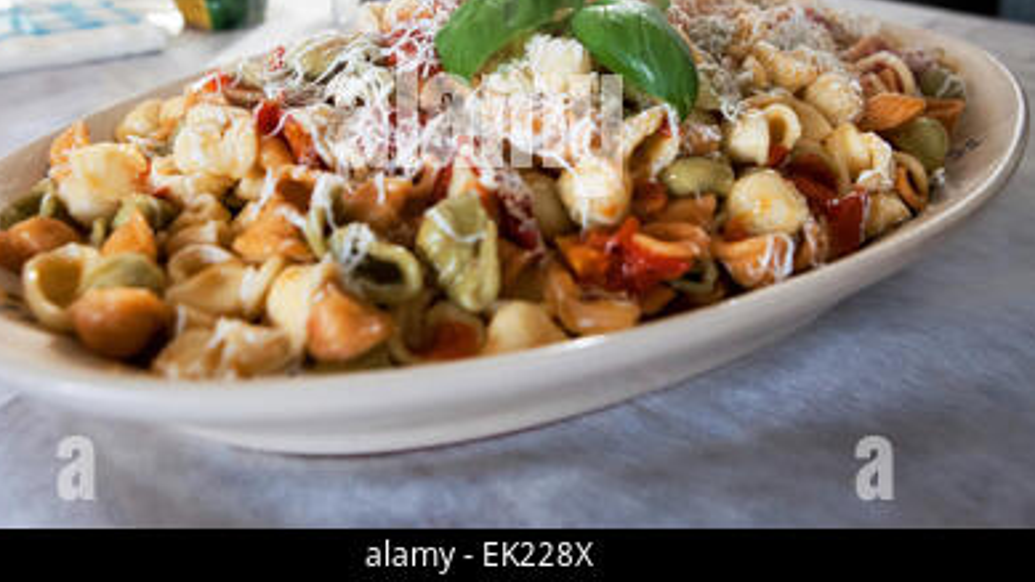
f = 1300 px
(1) Tell me how far into the scene the basil sprig at pixel [589, 22] sits, measured from the camera.
Solution: The depth is 55.6 cm.
(2) Estimate the camera's range to pixel [610, 264].
Solution: Looks like 50.8 cm.
(3) Is pixel [291, 123] more in the foreground than the white oval platter at pixel [435, 386]?
Solution: No.
(4) Report the depth value at the fresh basil leaf at pixel [504, 17].
Solution: 55.2 cm from the camera.
